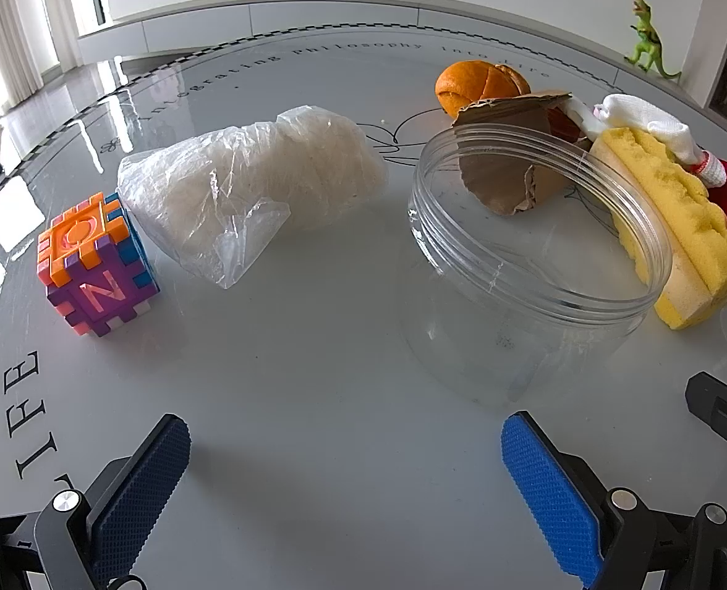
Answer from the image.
### How much distance separates the camera from the surface at (311, 286)?
(A) 0.26 metres
(B) 0.14 metres
(B)

### Range to the surface at (91, 167)?
(A) 0.05 metres
(B) 0.21 metres
(C) 0.43 metres
(D) 0.10 metres
(B)

### Tell me the distance from the camera to the surface at (505, 211).
(A) 0.34 metres
(B) 0.24 metres
(C) 0.17 metres
(C)

